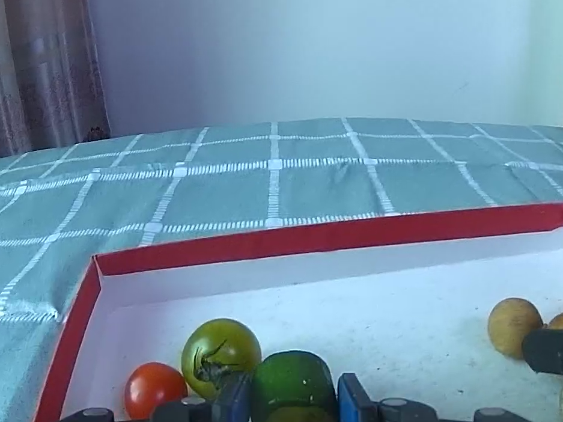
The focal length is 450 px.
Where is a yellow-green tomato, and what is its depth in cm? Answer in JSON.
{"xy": [223, 347], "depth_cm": 17.6}
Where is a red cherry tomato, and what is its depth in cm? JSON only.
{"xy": [153, 385], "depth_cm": 16.9}
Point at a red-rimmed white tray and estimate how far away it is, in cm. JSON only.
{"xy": [393, 300], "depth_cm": 24.4}
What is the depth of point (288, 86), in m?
1.058
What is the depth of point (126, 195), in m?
0.385
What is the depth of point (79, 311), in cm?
20.3
